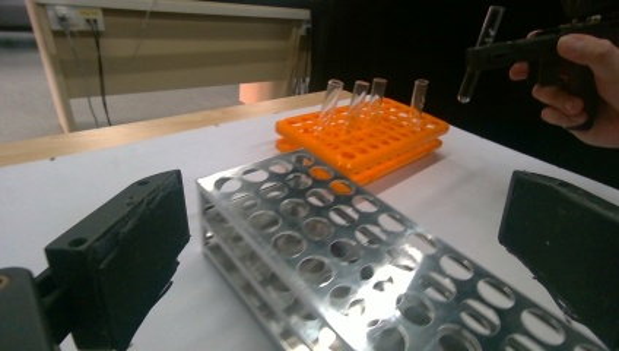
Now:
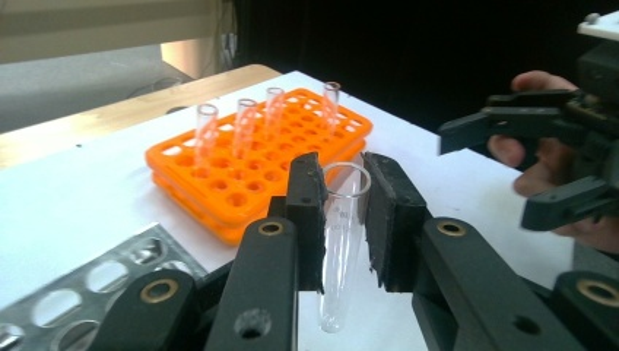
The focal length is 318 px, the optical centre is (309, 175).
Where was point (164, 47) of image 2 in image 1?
[242, 88]
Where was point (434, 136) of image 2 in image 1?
[500, 146]
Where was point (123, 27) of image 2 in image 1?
[216, 68]
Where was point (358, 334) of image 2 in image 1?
hidden
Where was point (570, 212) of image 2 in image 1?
moved
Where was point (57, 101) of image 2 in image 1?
hidden
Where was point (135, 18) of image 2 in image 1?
[226, 61]
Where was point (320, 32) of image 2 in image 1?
[387, 75]
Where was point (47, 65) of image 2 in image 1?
[149, 100]
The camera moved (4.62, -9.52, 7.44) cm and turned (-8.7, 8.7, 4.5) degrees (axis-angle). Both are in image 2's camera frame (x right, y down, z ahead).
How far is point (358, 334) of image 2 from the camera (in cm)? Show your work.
Same point in image 1: hidden, so can't triangulate
Estimated depth ~ 24.2 cm
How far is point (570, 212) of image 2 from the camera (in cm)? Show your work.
Same point in image 1: it moved, so can't triangulate
Estimated depth ~ 16.6 cm
